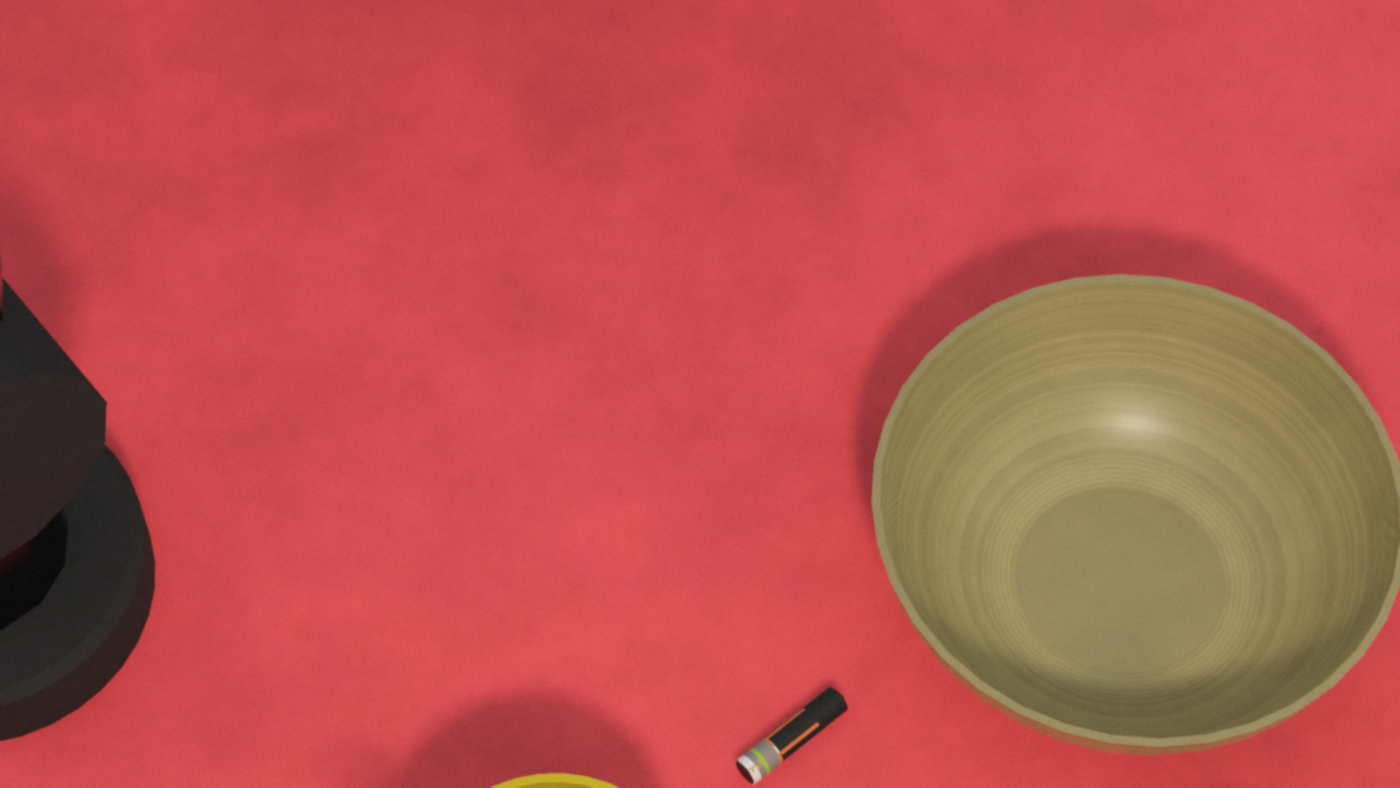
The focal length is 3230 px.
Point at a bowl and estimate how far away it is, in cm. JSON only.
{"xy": [1138, 513], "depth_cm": 117.9}
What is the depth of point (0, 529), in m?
1.042
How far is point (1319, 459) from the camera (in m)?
1.157
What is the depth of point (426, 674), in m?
1.151
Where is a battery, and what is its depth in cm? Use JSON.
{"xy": [791, 735], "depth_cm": 112.8}
